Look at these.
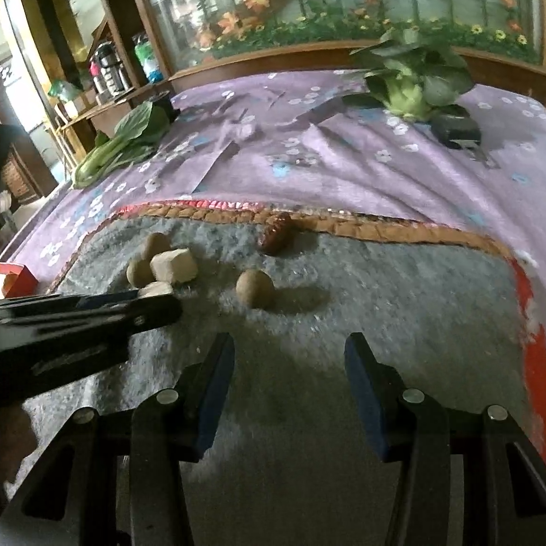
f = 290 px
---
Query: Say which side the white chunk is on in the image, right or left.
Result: Left.
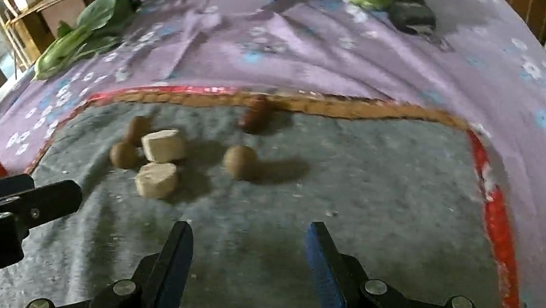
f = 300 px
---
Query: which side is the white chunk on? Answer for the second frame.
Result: Left.
